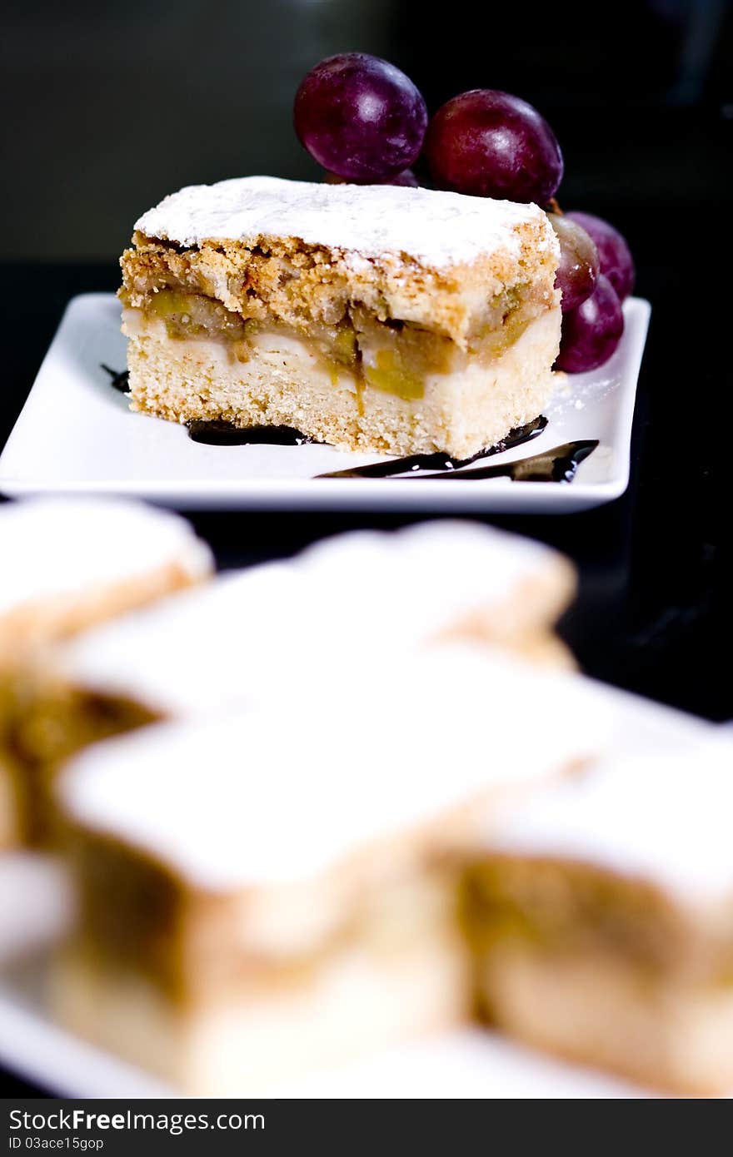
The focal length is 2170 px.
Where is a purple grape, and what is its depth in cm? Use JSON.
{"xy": [493, 148], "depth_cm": 39.6}
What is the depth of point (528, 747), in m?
0.242
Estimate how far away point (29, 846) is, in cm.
24.7
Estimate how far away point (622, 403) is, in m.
0.388
